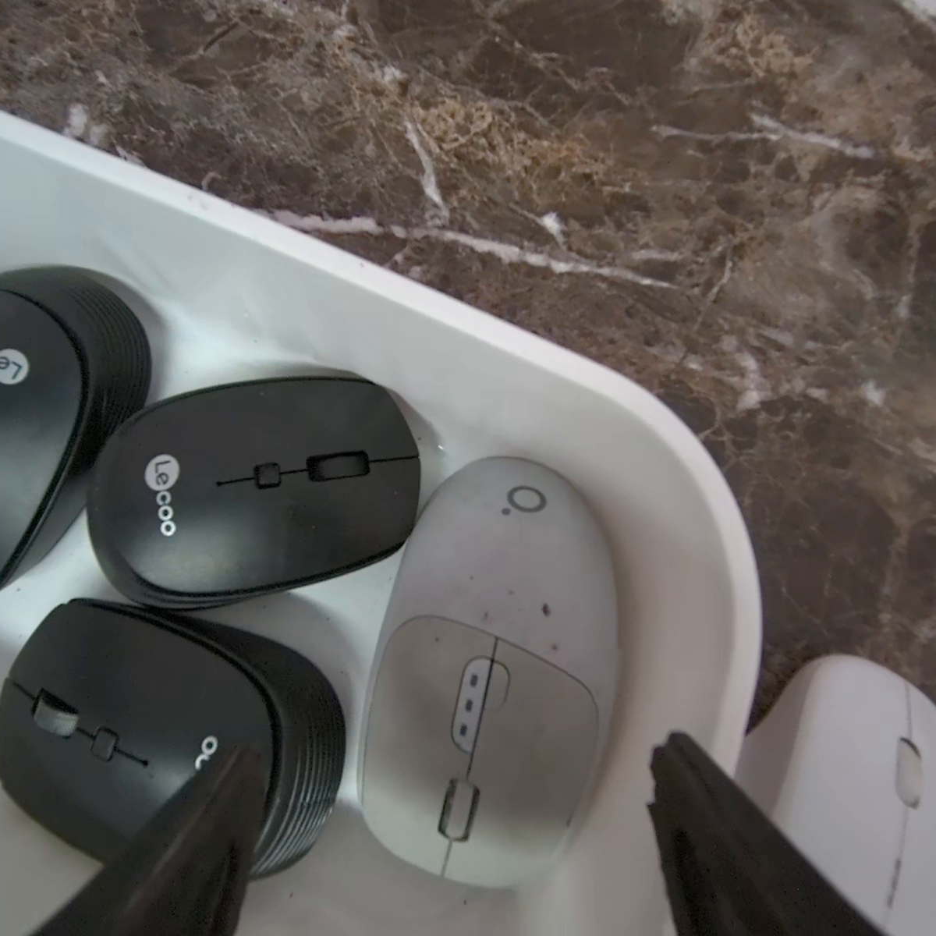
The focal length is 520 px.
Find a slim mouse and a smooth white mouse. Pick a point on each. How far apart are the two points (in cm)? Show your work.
Slim mouse: at (494, 664), depth ≈ 12.7 cm
Smooth white mouse: at (853, 771), depth ≈ 13.7 cm
Offset across the image ≈ 10.0 cm
Depth offset = 13.7 - 12.7 = 1.0 cm
Straight-line distance = √(offset across the image² + depth offset²) = √(10.0² + 1.0²) = 10.0 cm
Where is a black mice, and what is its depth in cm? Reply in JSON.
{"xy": [21, 378], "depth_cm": 14.5}
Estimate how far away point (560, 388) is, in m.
0.119
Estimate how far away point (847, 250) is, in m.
0.190
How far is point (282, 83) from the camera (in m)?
0.199
